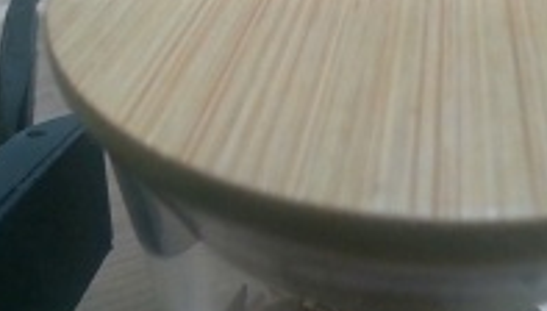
Tell me how far it is between the spot at [48, 265] and the spot at [18, 167]. [centimeters] Format: JSON
Answer: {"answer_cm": 1.3}
Tell me how far it is between the spot at [12, 309] and the spot at [76, 137]. [centimeters] Format: JSON
Answer: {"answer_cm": 2.3}
Tell me how far it is between the spot at [120, 259] and the spot at [15, 23]. [centimeters] Format: JSON
Answer: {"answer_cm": 14.5}
From where this photo was taken, how far away is the spot at [15, 23] in centimeters? Format: JSON
Answer: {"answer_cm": 25.8}
How much distance separates the camera from the spot at [18, 167] in centimeters? Format: JSON
Answer: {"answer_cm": 7.8}
How do the spot at [76, 137] and the spot at [120, 259] compare, which is closer to the camera? Format: JSON
Answer: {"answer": "spot at [76, 137]"}
The spot at [48, 265] is how far from the camera in centimeters? Format: JSON
Answer: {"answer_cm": 8.1}
